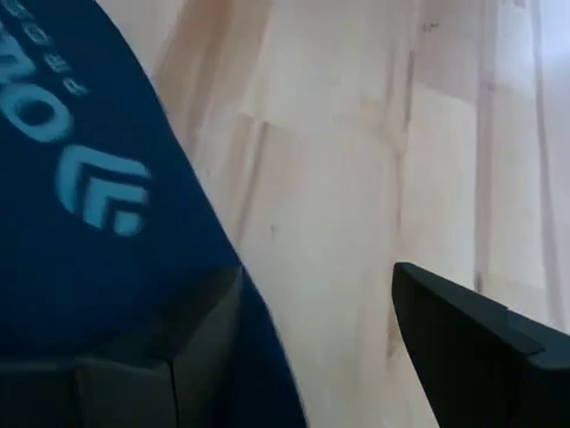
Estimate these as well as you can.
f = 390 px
Query: distance from camera to point (462, 338)?
Result: It's roughly 73 mm from the lens.
Query: Distance of point (244, 85) relative to point (462, 338)?
Result: approx 161 mm
Query: Is point (159, 231) at less than 50 mm from the camera? Yes or no?
Result: No.
Query: Need depth of point (244, 85) from the camera.
Result: I'd estimate 195 mm.
Query: Calculate the distance from point (159, 231) to point (107, 208).
Result: 17 mm or so.
Query: What's the camera depth reading for point (526, 207)?
Result: The camera is 215 mm from point (526, 207).
Query: Estimate the distance that separates point (508, 346) and point (21, 291).
Result: I get 118 mm.
